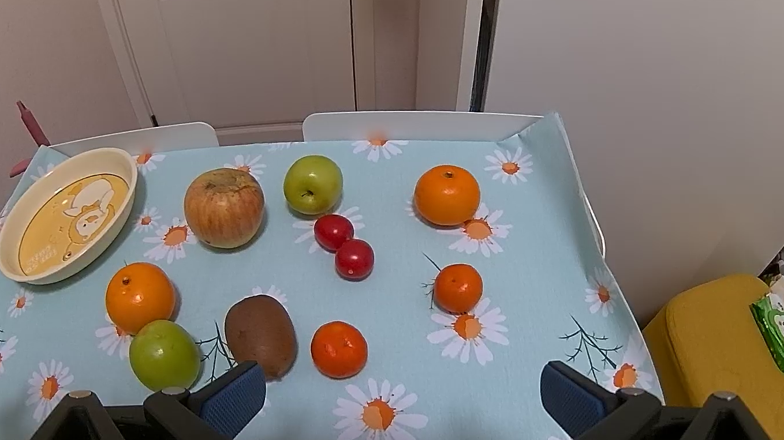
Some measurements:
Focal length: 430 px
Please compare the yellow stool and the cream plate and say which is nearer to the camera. The cream plate, I think.
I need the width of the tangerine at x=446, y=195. Probably around 5.8 cm.
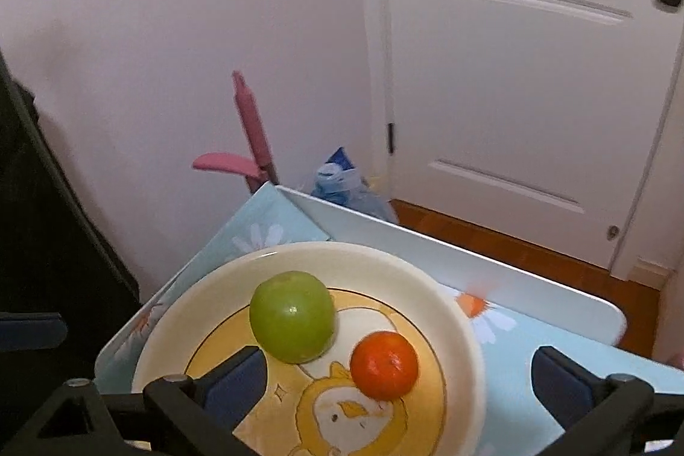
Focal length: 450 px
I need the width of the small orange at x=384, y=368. Probably around 3.7 cm.
